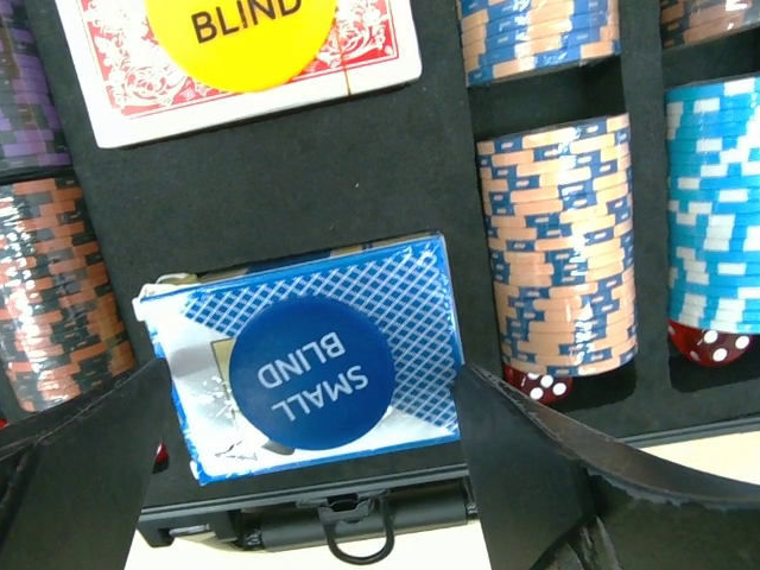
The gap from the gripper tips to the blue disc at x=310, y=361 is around 3 millimeters.
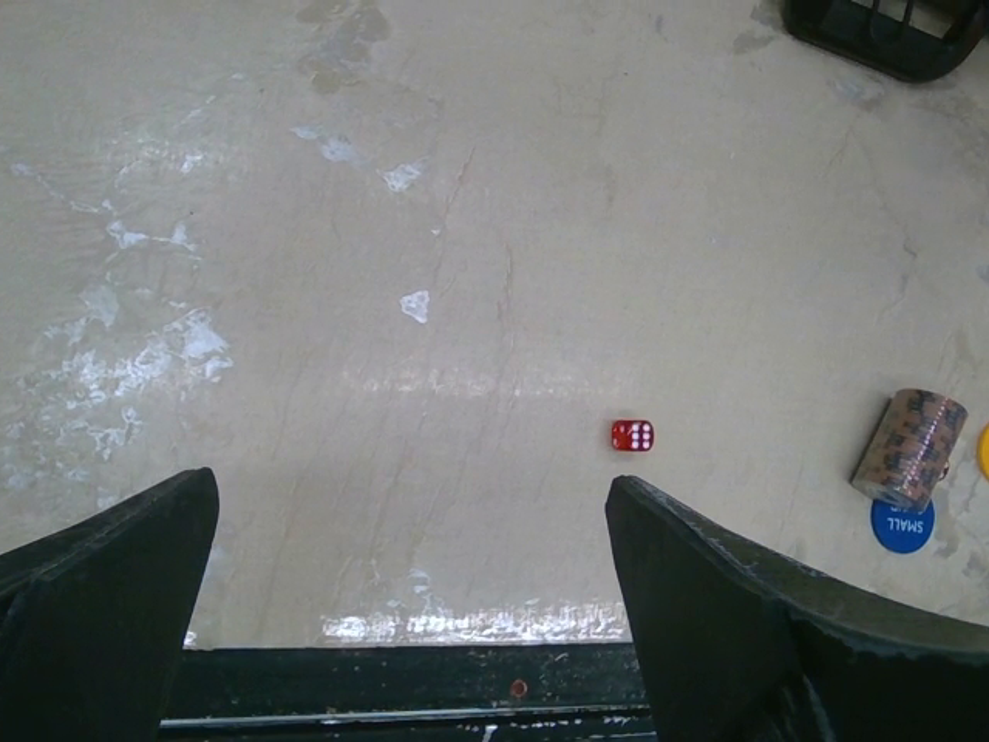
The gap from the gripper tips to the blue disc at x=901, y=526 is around 424 millimeters.
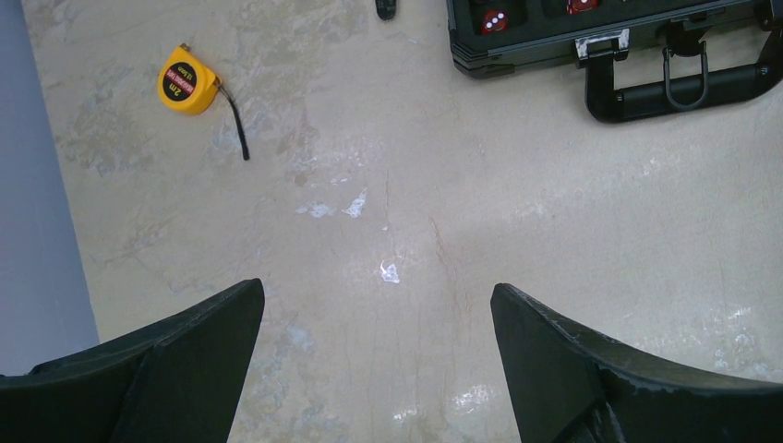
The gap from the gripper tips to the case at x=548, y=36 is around 244 millimeters.
